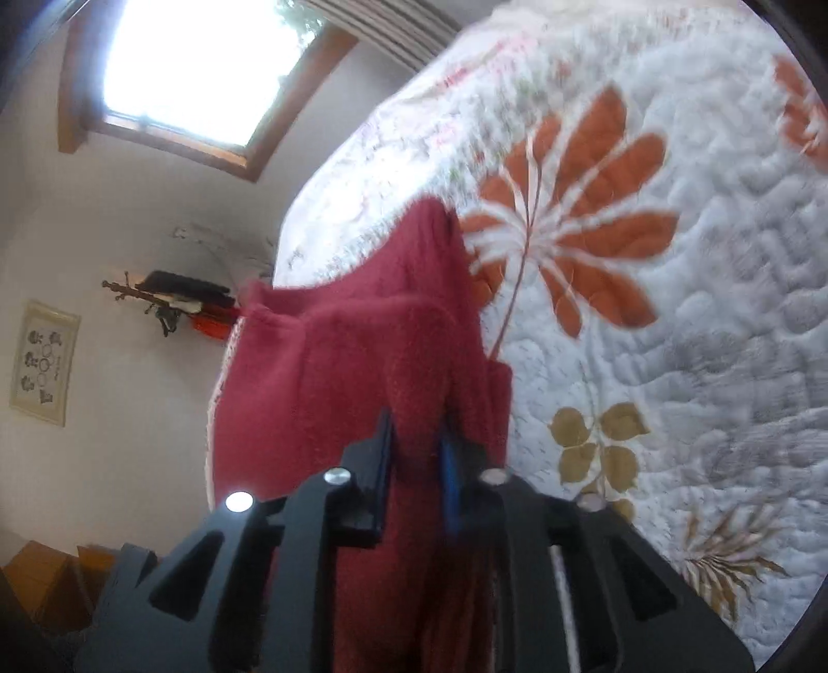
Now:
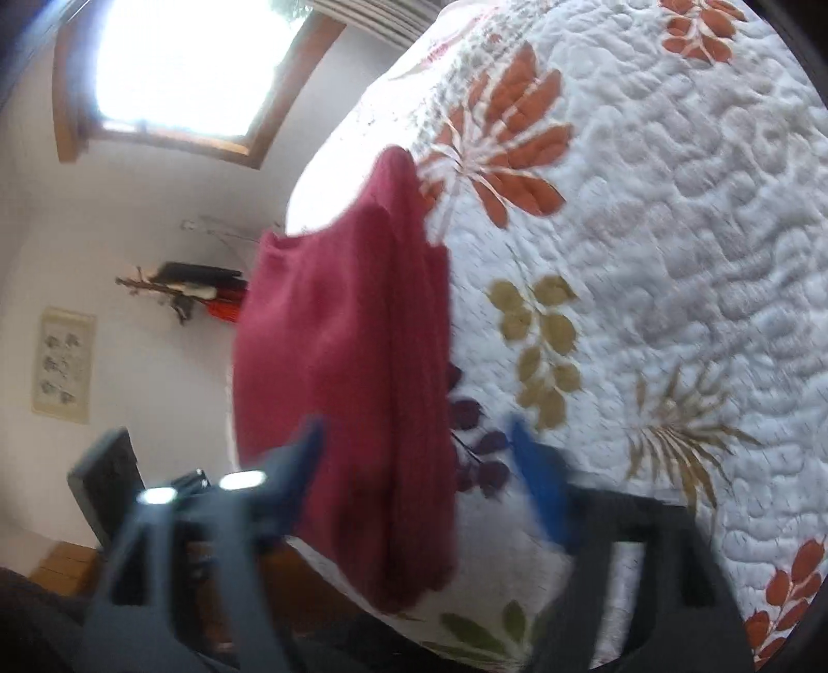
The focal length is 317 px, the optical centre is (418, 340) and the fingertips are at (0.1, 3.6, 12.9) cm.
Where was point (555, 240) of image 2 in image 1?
[635, 362]
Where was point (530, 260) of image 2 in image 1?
[603, 382]
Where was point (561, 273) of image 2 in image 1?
[635, 401]
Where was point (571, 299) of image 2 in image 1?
[642, 433]
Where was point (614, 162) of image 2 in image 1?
[724, 275]
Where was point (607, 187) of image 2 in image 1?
[712, 307]
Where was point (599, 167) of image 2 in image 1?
[706, 280]
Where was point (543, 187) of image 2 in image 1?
[629, 290]
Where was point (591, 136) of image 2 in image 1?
[702, 236]
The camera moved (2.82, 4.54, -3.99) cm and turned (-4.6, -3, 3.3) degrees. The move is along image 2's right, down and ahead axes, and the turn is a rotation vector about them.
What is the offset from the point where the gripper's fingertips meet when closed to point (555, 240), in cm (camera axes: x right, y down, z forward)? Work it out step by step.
Match in image 1: (635, 362)
Lens distortion: too large to triangulate
Depth ~ 13.4 cm
Right of the camera ~ 6.4 cm
Down from the camera ~ -4.7 cm
From the fingertips = (right, down, depth) - fingertips = (6.4, -4.7, 13.4) - (0.1, 3.6, 12.9) = (6.3, -8.3, 0.5) cm
If I closed now, would that point be between the fingertips? no
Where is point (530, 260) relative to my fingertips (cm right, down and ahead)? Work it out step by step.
Match in image 1: (603, 382)
Lens distortion: too large to triangulate
Depth ~ 14.4 cm
Right of the camera ~ 5.5 cm
Down from the camera ~ -3.9 cm
From the fingertips = (right, down, depth) - fingertips = (5.5, -3.9, 14.4) - (0.1, 3.6, 12.9) = (5.4, -7.5, 1.5) cm
If I closed now, would that point be between the fingertips? no
